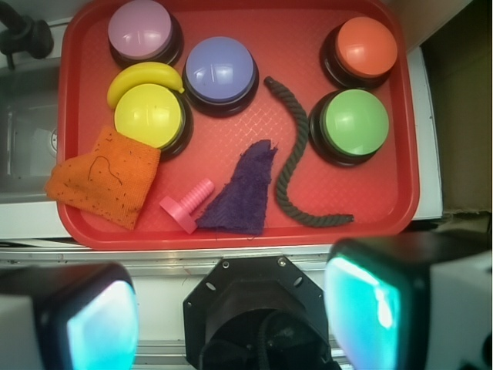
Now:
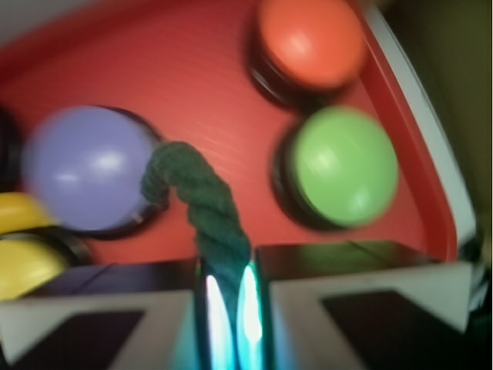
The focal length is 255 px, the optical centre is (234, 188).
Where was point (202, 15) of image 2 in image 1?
[308, 17]
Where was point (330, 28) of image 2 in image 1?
[377, 47]
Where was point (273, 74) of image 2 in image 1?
[335, 61]
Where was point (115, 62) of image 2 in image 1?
[249, 24]
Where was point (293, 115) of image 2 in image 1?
[339, 89]
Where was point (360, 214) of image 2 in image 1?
[354, 154]
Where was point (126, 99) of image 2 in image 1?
[248, 46]
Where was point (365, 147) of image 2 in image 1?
[371, 117]
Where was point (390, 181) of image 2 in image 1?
[379, 144]
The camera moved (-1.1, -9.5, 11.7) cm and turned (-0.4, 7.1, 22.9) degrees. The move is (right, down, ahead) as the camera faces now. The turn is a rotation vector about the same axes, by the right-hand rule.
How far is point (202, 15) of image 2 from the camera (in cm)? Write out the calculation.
Match in image 1: (308, 17)
Lens distortion: too large to triangulate
Depth ≈ 18.4 cm
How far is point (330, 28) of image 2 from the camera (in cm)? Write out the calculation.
Match in image 1: (377, 47)
Lens distortion: too large to triangulate
Depth ≈ 15.9 cm
